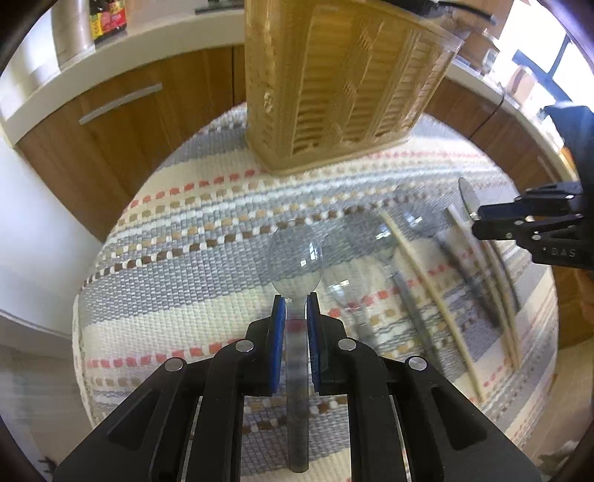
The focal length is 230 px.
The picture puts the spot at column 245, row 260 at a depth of 5.7 inches.
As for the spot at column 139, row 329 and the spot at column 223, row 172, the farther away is the spot at column 223, row 172.
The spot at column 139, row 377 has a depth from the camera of 4.0 inches.
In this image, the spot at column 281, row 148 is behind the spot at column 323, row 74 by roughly 1.9 inches.
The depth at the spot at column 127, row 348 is 4.3 inches.
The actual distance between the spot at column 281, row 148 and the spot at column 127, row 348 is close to 7.0 inches.
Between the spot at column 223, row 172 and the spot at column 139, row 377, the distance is 6.6 inches.
